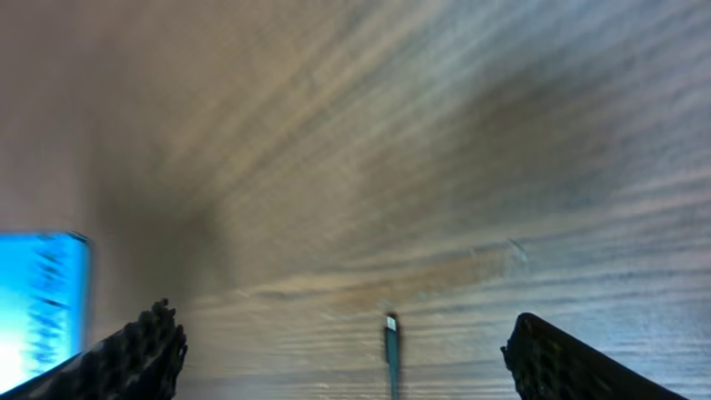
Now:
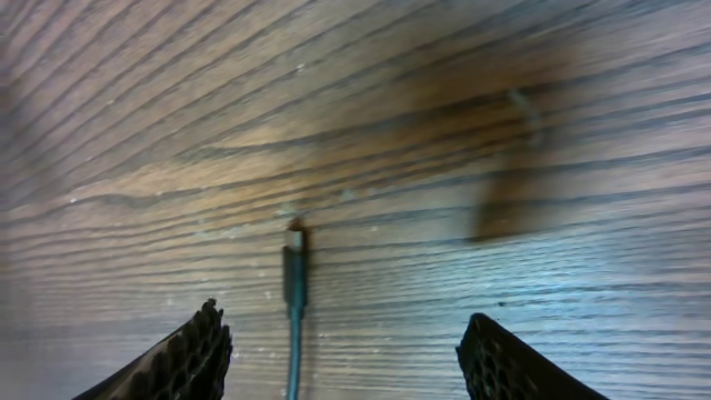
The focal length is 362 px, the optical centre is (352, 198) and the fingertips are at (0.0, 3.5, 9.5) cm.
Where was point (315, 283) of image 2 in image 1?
[403, 350]
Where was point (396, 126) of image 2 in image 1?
[447, 258]
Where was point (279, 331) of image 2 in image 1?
[379, 383]
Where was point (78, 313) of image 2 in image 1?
[235, 369]
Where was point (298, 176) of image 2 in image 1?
[390, 283]
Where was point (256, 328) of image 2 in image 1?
[363, 380]
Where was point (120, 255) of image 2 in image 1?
[271, 329]
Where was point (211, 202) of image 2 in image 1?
[335, 298]
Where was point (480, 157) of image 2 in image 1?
[496, 275]
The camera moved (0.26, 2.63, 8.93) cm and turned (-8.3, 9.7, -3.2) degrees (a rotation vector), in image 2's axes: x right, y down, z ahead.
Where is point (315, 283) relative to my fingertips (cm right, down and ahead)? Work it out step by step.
In image 1: (403, 350)
Lens distortion: small
With the camera's turn undone = (403, 350) rotated by (8.3, -9.7, 3.2) degrees = (334, 291)
Shift in x = 334 - 315 = 19 px
Pixels from centre = 334 - 352 = -18 px
Depth = (focal length * move right - pixels from centre * move ahead) / shift = (362 * 0.26 - (-18) * 8.93) / 19 = (94.12 - (-160.74)) / 19 = 254.86 / 19 = 13.4 cm
Right of the camera = (x - centre x) * depth / focal length = (315 - 352) * 13.4 / 362 = -1.4 cm
Down from the camera = (y - centre y) * depth / focal length = (283 - 198) * 13.4 / 362 = 3.1 cm
From the fingertips = (right, down, depth) - fingertips = (-1.4, 3.1, 13.4) - (0.0, 3.5, 9.5) = (-1.4, -0.4, 3.9) cm
Between the fingers? no
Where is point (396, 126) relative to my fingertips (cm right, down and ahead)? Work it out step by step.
In image 1: (447, 258)
Lens distortion: small
With the camera's turn undone = (447, 258) rotated by (8.3, -9.7, 3.2) degrees = (381, 207)
Shift in y = 207 - 126 = 81 px
Pixels from centre = 207 - 198 = 9 px
Depth = (focal length * move down - pixels from centre * move ahead) / shift = (362 * 2.63 - 9 * 8.93) / 81 = (952.06 - 80.37) / 81 = 871.69 / 81 = 10.8 cm
Right of the camera = (x - centre x) * depth / focal length = (396 - 352) * 10.8 / 362 = 1.3 cm
Down from the camera = (y - centre y) * depth / focal length = (126 - 198) * 10.8 / 362 = -2.1 cm
From the fingertips = (right, down, depth) - fingertips = (1.3, -2.1, 10.8) - (0.0, 3.5, 9.5) = (1.3, -5.6, 1.3) cm
Between the fingers? no
